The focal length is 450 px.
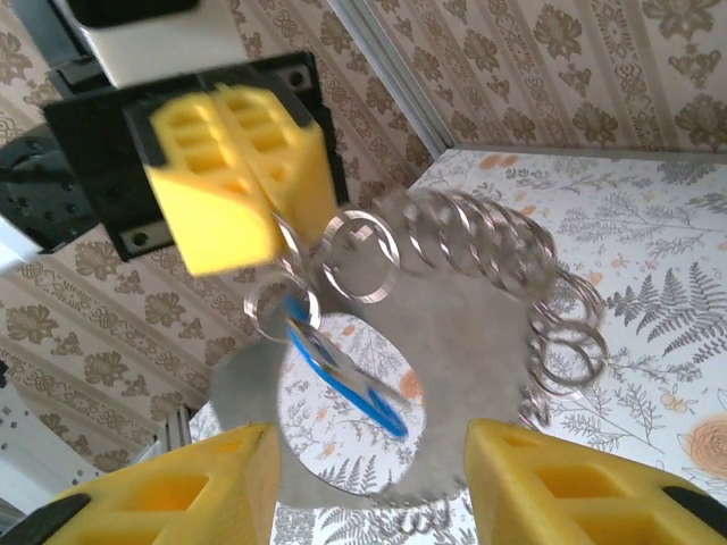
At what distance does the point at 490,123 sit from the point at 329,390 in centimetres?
52.7

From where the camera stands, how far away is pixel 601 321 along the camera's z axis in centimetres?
41.7

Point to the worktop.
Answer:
[659, 227]

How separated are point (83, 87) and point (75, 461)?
398mm

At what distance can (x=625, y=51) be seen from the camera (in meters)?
0.48

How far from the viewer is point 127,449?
2.687ft

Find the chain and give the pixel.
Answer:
(551, 308)

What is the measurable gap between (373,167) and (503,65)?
1.056 feet

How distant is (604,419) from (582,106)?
1.390 feet

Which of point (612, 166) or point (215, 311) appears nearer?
point (612, 166)

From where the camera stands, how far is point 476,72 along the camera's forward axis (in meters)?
0.69

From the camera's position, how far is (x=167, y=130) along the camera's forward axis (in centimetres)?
13.1

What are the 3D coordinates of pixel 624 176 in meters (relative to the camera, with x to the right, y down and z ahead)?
(0.310, -0.115, 0.530)

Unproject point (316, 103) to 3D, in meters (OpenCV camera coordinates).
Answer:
(-0.022, -0.073, 0.193)

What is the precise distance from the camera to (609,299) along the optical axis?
17.10 inches

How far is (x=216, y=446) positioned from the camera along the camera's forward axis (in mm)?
79

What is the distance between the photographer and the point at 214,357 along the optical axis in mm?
846

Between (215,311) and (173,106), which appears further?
(215,311)

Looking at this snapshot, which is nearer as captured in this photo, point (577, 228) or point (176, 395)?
point (577, 228)
